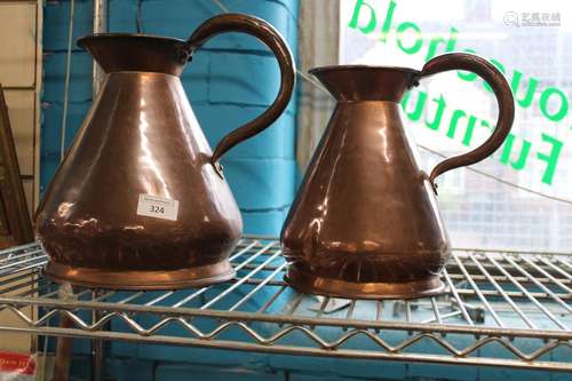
1. Checking: how far is the surface at (400, 166) from my camera right now? Use m.
Approximately 1.24 m
2. Determine whether the copper jug seen at (150, 169) is located at a distance greater than 2.1 m from the camera. Return a boolean.
False
3. What's the z-distance of the white paper tag seen at (158, 207) from the camera? Use m.
Approximately 1.19 m
